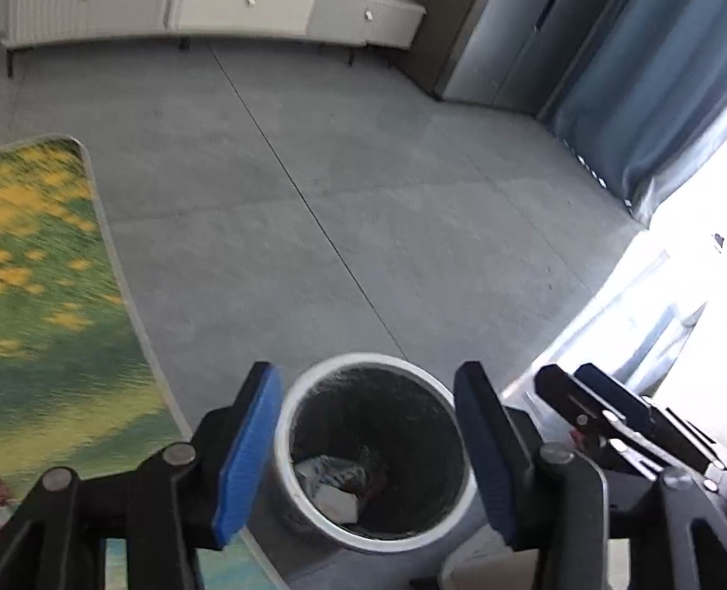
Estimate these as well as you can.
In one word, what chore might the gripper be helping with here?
Cleanup

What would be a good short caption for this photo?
Robot gripper above a round bin

Distance of pixel (552, 323) from the lens?
1.14 m

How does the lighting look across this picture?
It is bright and washed out on the right side, while the rest is more evenly lit and a bit soft.

depth from camera for the flower-print table at (22, 319)
0.21 m

depth of pixel (447, 13)
1.64 m

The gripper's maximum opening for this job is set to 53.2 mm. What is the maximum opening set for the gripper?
53.2 mm

